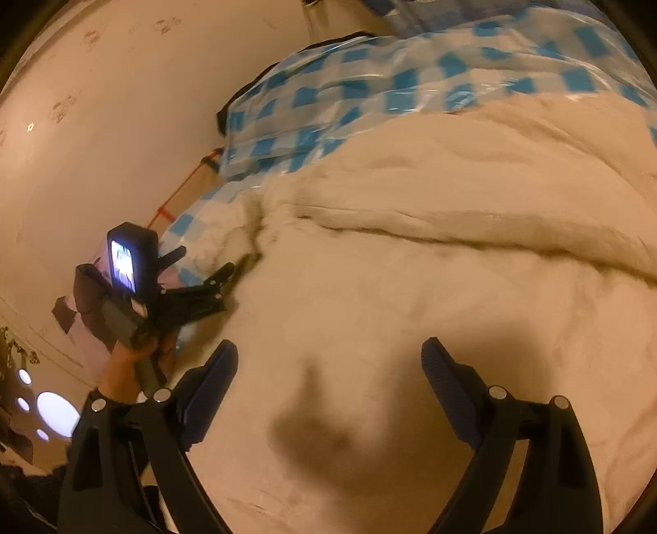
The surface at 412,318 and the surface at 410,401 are 5.3 cm apart.
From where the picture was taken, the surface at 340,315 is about 19.0 cm away.
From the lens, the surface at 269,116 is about 49.2 cm away.
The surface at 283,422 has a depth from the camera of 15.3 cm.
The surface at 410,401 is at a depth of 11.9 cm.
